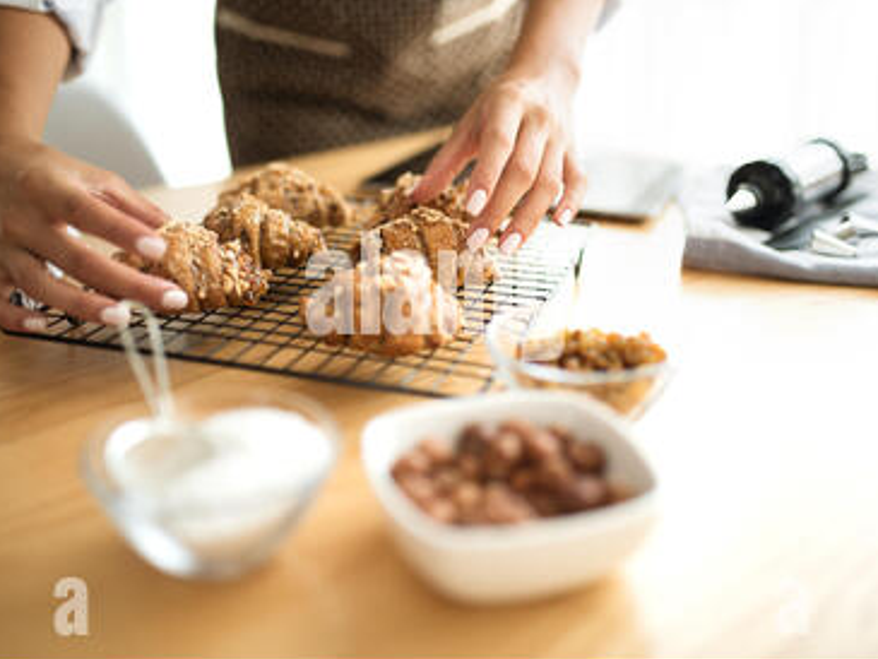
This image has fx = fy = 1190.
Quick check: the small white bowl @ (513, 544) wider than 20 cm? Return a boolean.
False
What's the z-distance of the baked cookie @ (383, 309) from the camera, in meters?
0.69 m
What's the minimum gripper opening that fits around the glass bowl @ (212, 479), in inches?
4 in
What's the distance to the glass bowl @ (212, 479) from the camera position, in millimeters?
493 mm
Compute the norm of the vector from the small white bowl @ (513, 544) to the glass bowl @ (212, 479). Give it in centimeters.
13 cm
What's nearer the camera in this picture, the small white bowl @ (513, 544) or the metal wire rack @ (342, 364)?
The small white bowl
